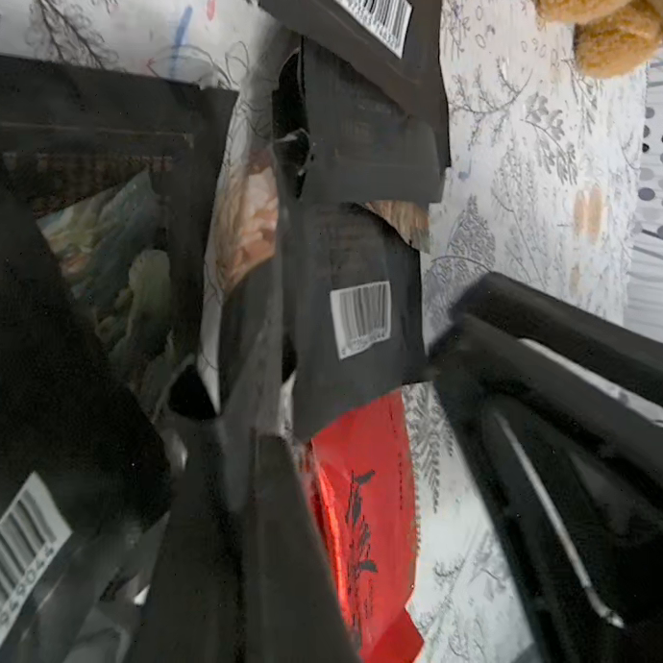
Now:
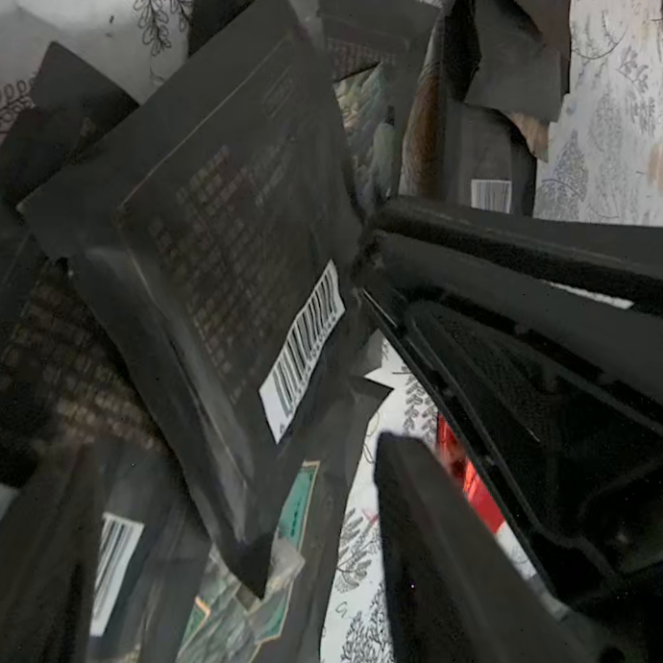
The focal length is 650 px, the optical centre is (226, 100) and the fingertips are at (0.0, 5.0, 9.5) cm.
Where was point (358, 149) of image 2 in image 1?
[97, 298]
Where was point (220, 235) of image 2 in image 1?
out of view
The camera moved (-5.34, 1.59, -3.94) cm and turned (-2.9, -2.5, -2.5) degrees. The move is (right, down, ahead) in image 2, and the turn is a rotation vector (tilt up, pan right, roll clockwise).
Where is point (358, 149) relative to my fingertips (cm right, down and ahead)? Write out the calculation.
Match in image 1: (97, 298)
Lens distortion: small
Without the rotation = (97, 298) rotated by (2.9, 2.5, 2.5) degrees = (120, 256)
Disparity in x = 120 - 358 = -238 px
Pixels from centre = 120 - 226 = -106 px
Depth = (focal length · move right - pixels from centre · move ahead) / disparity = (650 · (-5.34) - (-106) · (-3.94)) / (-238) = (-3471 - 417.64) / (-238) = -3888.64 / (-238) = 16.3 cm
Right of the camera = (x - centre x) · depth / focal length = (358 - 226) · 16.3 / 650 = 3.3 cm
Down from the camera = (y - centre y) · depth / focal length = (149 - 100) · 16.3 / 650 = 1.2 cm
From the fingertips = (right, down, depth) - fingertips = (3.3, 1.2, 16.3) - (0.0, 5.0, 9.5) = (3.3, -3.8, 6.8) cm
Would the fingertips close on that exact spot? no
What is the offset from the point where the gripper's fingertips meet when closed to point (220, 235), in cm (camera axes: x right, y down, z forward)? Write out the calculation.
Match in image 1: out of view, so can't triangulate
Estimated depth ≈ 11.9 cm
Right of the camera ≈ -0.1 cm
Down from the camera ≈ 2.3 cm
From the fingertips = (right, down, depth) - fingertips = (-0.1, 2.3, 11.9) - (0.0, 5.0, 9.5) = (-0.1, -2.7, 2.4) cm
Would the fingertips close on that exact spot? no
